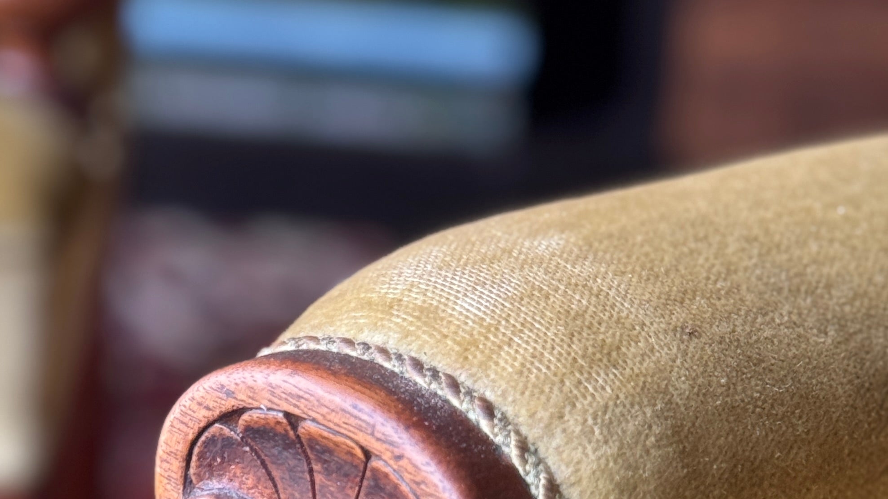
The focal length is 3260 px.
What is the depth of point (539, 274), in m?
0.726
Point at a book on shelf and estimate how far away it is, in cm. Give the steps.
Location: (330, 62)
Opposite edges: (130, 48), (533, 77)
Size in the image = sqrt((533 - 130)**2 + (77 - 48)**2) = 404 px
Actual size ~ 23.6 cm
Depth = focal length * actual size / size in the image = 3260 * 23.6 / 404 = 190.4 cm
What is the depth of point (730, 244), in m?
0.746
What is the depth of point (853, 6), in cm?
182.2
